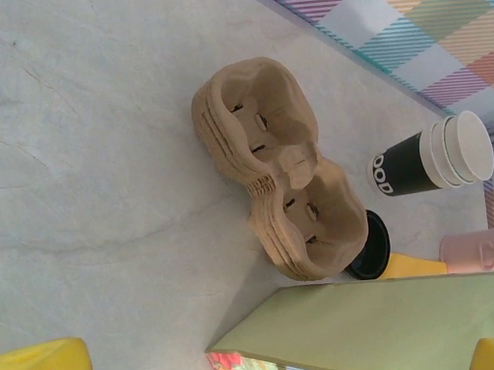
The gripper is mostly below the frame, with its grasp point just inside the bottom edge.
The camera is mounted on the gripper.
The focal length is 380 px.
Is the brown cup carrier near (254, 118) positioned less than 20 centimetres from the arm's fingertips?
No.
